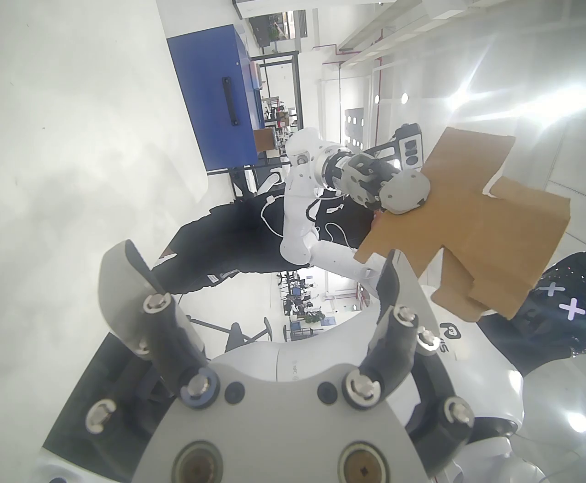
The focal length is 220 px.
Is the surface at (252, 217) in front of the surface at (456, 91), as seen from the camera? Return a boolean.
True
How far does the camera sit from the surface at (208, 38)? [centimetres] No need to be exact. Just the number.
61
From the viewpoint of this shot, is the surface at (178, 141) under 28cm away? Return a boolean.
False
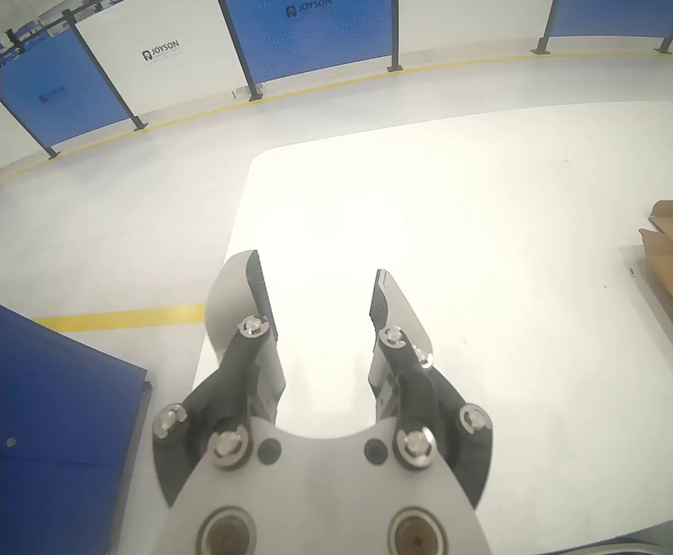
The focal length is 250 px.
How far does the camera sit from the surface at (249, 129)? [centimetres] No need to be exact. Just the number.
230
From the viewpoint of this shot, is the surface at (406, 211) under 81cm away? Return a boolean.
True
